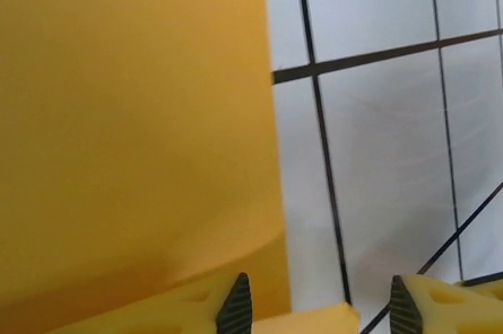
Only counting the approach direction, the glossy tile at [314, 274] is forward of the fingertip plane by 40 mm.
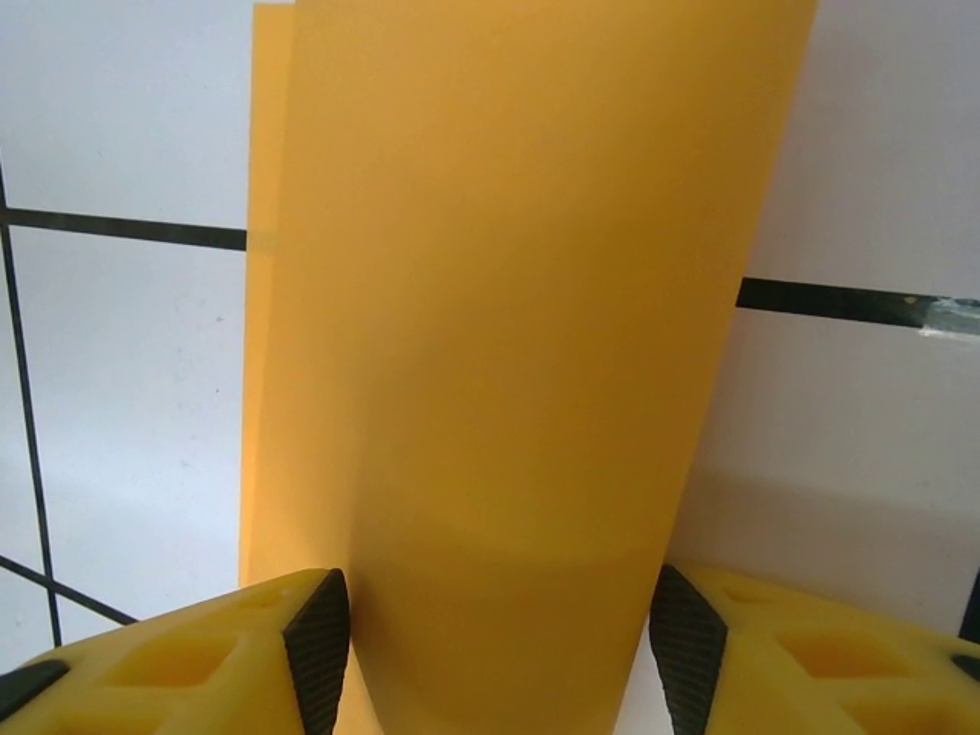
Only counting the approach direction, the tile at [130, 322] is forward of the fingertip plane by 55 mm.
